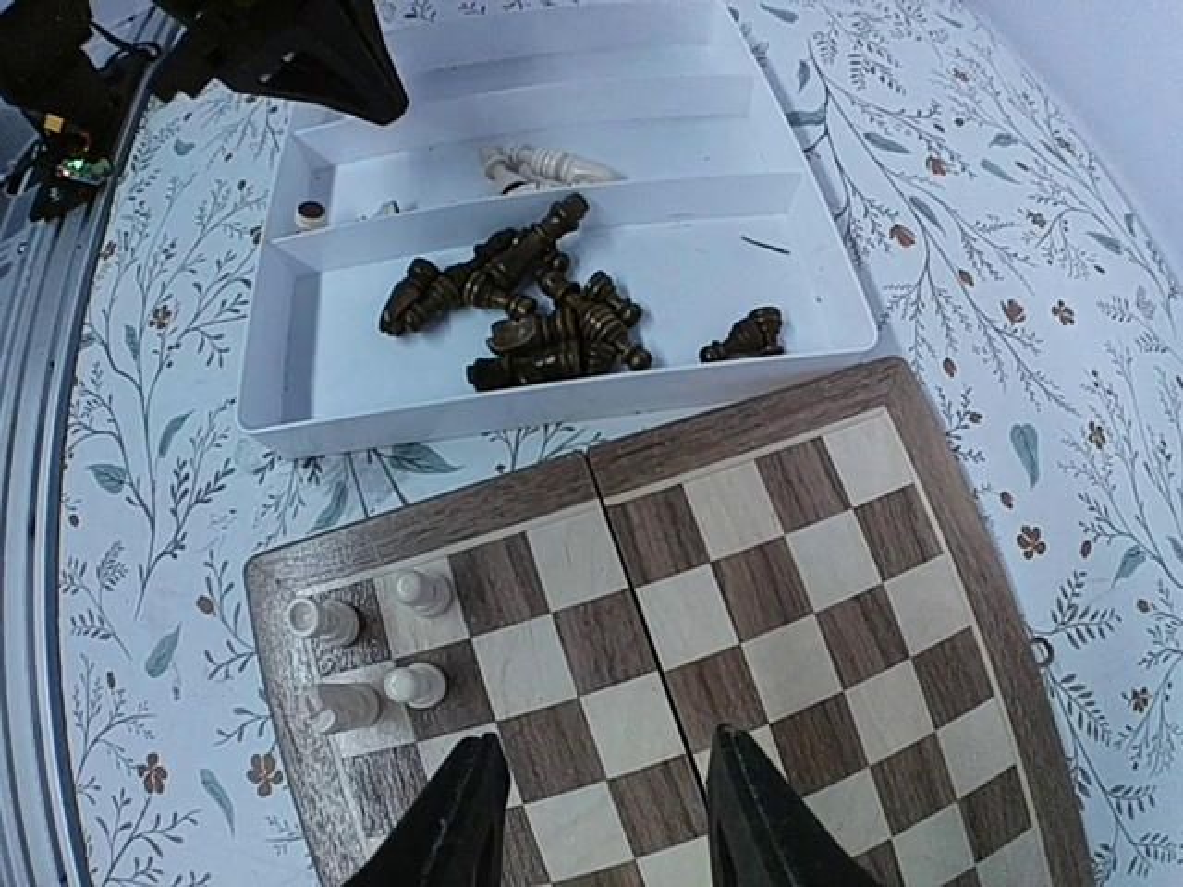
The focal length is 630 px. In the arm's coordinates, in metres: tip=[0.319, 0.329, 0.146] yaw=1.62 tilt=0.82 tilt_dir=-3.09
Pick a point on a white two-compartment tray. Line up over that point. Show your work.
White two-compartment tray: pixel (651, 87)
Where the gripper would land: (601, 718)
Error right in the picture ≈ 0.034 m
Error up in the picture ≈ 0.308 m
Picture right, in the arm's axes = (cos(yaw), sin(yaw)) = (cos(1.62), sin(1.62)) = (-0.049, 0.999)
Picture up, in the arm's axes = (-sin(yaw), cos(yaw)) = (-0.999, -0.049)
Move = error right × picture right + error up × picture up = 0.034 × (-0.049, 0.999) + 0.308 × (-0.999, -0.049) = (-0.309, 0.019) m
Goal = tip + move = (0.319, 0.329) + (-0.309, 0.019) = (0.010, 0.348) m
Length of the move = √((-0.309)² + 0.019²) = 0.310 m
Lined up before moving (within 0.02 m)? 0.310 ≥ 0.02, so no
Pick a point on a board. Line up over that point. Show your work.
Board: pixel (786, 577)
Where the gripper would land: (601, 718)
Error right in the picture ≈ 0.066 m
Error up in the picture ≈ 0.046 m
Picture right, in the arm's axes = (cos(yaw), sin(yaw)) = (cos(1.62), sin(1.62)) = (-0.049, 0.999)
Picture up, in the arm's axes = (-sin(yaw), cos(yaw)) = (-0.999, -0.049)
Move = error right × picture right + error up × picture up = 0.066 × (-0.049, 0.999) + 0.046 × (-0.999, -0.049) = (-0.049, 0.064) m
Goal = tip + move = (0.319, 0.329) + (-0.049, 0.064) = (0.270, 0.393) m
Length of the move = √((-0.049)² + 0.064²) = 0.081 m
Lined up before moving (within 0.02 m)? 0.081 ≥ 0.02, so no
